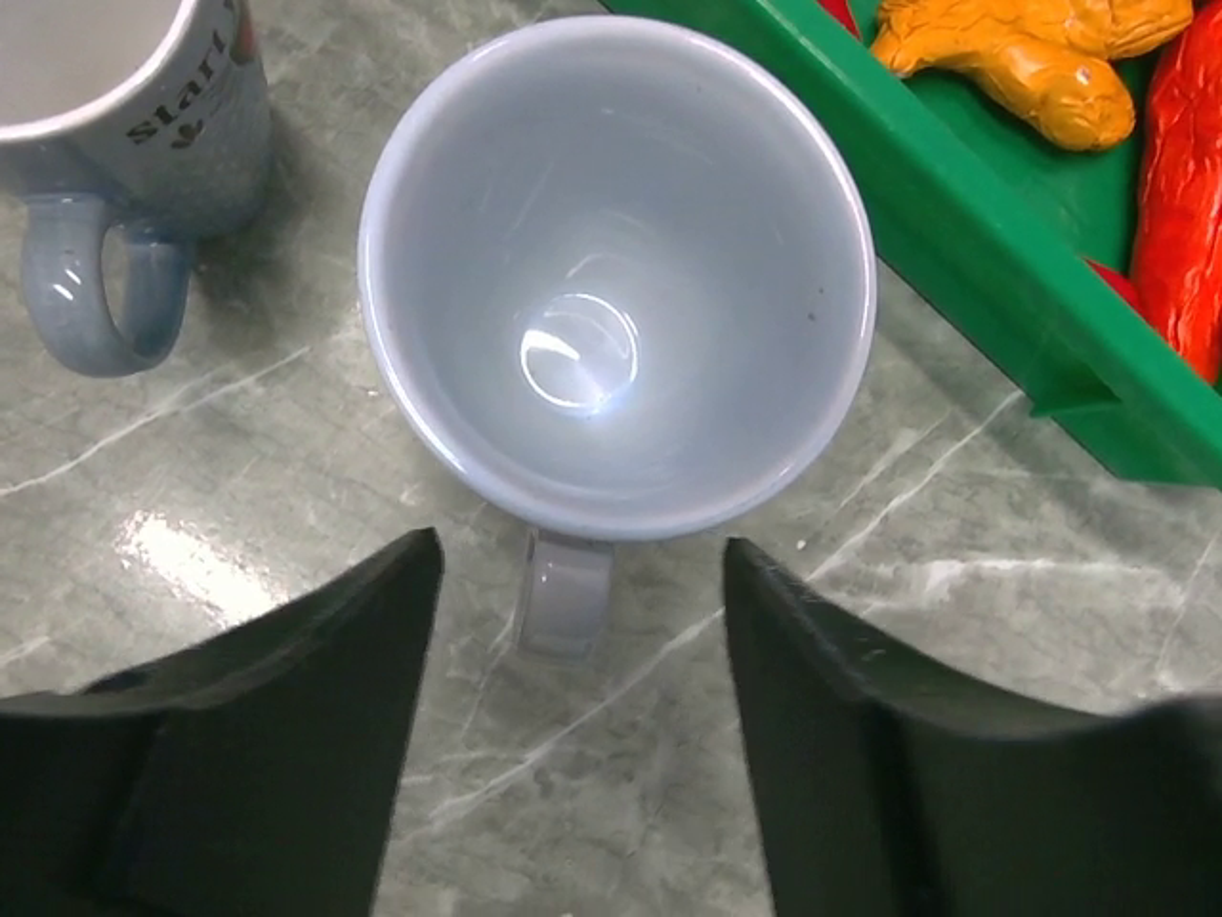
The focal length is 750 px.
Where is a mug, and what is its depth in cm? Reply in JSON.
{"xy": [617, 249], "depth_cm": 17.4}
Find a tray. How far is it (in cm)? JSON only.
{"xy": [986, 218], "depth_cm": 17.2}
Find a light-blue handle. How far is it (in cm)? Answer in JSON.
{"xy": [96, 342], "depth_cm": 13.6}
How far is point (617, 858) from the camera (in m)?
0.212
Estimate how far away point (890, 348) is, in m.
0.233
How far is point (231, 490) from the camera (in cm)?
19.8
